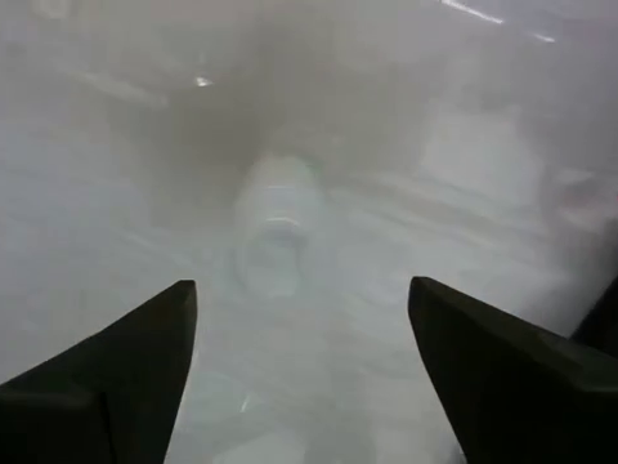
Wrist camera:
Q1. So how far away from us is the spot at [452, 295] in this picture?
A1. From the lens, the spot at [452, 295] is about 3.9 inches away.

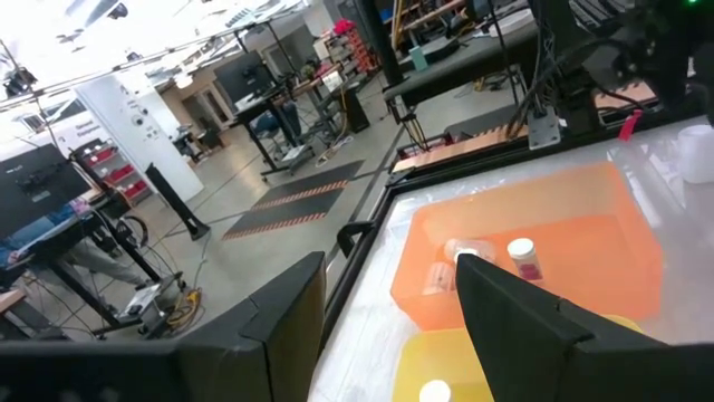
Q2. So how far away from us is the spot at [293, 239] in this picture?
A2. From the lens, the spot at [293, 239] is about 114.6 inches away.

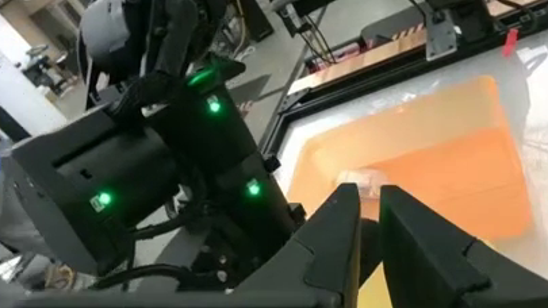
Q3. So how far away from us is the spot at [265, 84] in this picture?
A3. From the lens, the spot at [265, 84] is about 138.3 inches away.

